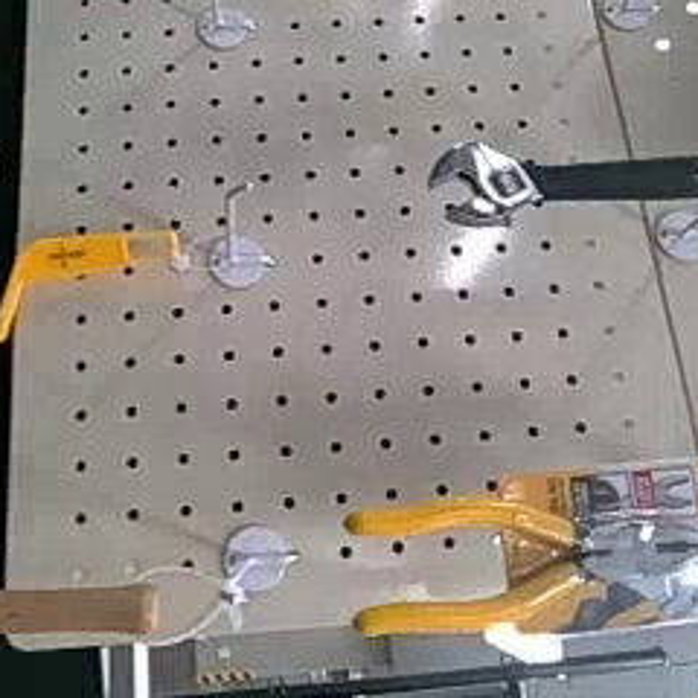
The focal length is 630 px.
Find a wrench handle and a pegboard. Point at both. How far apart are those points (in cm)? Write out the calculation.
Wrench handle: pixel (661, 178), depth ≈ 30.7 cm
Pegboard: pixel (440, 356), depth ≈ 37.5 cm
Gap in the image plane ≈ 12.7 cm
Depth gap = 37.5 - 30.7 = 6.8 cm
Total distance = √(gap in the image plane² + depth gap²) = √(12.7² + 6.8²) = 14.4 cm
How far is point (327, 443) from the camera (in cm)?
36.0
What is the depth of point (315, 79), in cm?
42.2
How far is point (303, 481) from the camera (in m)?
0.354
